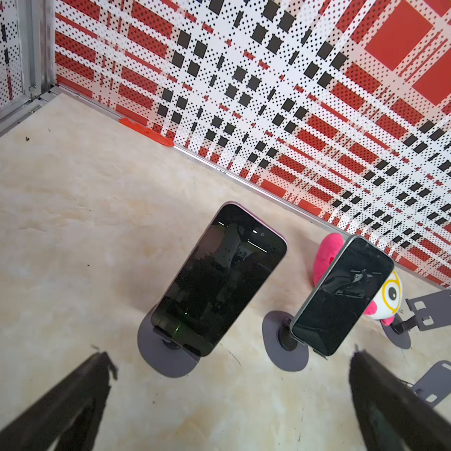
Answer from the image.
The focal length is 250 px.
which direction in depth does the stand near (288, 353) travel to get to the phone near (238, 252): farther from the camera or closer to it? closer
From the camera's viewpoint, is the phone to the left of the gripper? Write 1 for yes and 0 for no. 0
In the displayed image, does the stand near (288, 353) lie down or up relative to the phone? down
